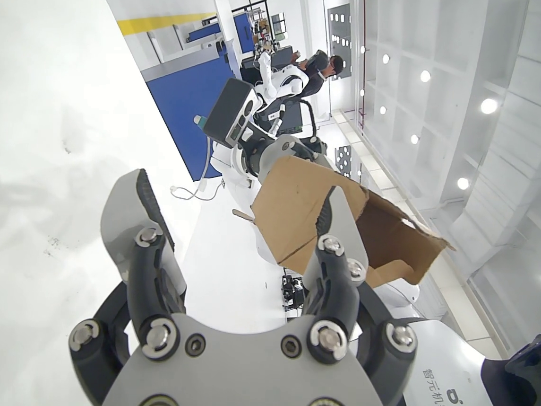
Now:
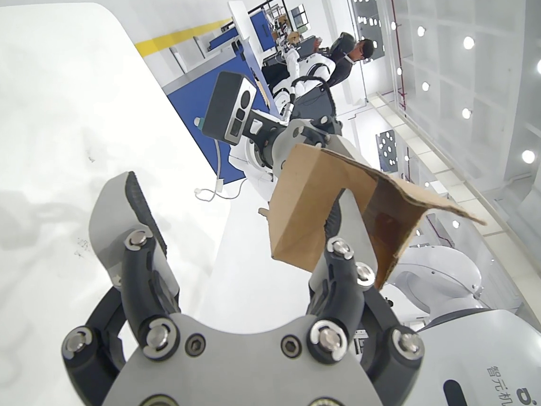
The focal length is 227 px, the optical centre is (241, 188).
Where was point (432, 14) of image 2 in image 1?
[397, 45]
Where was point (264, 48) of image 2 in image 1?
[243, 50]
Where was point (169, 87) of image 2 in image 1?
[146, 75]
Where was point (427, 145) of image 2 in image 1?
[378, 163]
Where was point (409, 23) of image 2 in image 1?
[377, 49]
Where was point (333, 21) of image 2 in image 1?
[309, 35]
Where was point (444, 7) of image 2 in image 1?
[409, 40]
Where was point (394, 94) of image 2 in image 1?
[355, 113]
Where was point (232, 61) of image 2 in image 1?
[215, 61]
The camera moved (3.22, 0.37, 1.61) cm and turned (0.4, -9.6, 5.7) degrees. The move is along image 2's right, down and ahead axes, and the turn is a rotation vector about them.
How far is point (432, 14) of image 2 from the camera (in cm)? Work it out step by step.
In image 1: (397, 45)
Lens distortion: too large to triangulate
Depth ≈ 476.3 cm
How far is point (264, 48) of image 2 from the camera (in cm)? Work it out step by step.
In image 1: (243, 50)
Lens distortion: small
Corrected for the turn = (243, 50) rotated by (-0.4, 9.6, -5.7) degrees = (267, 49)
Parallax in x = 267 − 264 = 3 px, too small to triangulate
Depth ≈ 264.7 cm
